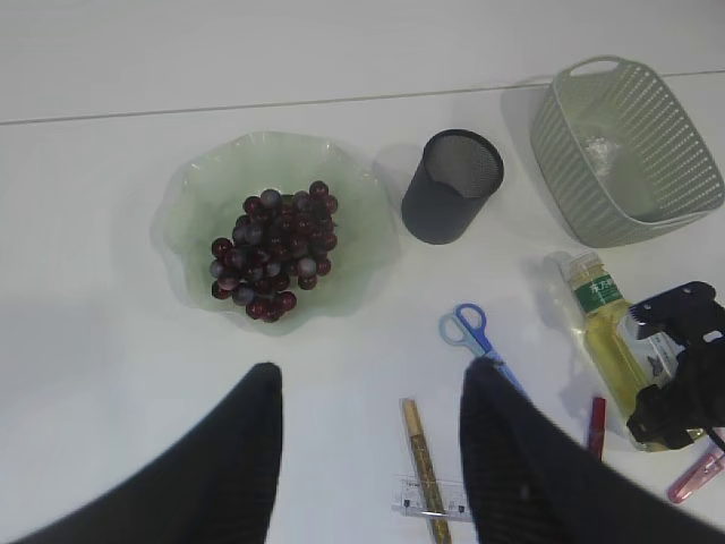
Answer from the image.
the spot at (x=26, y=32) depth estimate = 0.656 m
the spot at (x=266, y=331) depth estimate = 0.551 m
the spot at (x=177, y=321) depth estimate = 0.543 m
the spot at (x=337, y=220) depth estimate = 0.605 m
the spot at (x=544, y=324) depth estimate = 0.608 m
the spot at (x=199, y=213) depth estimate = 0.556 m
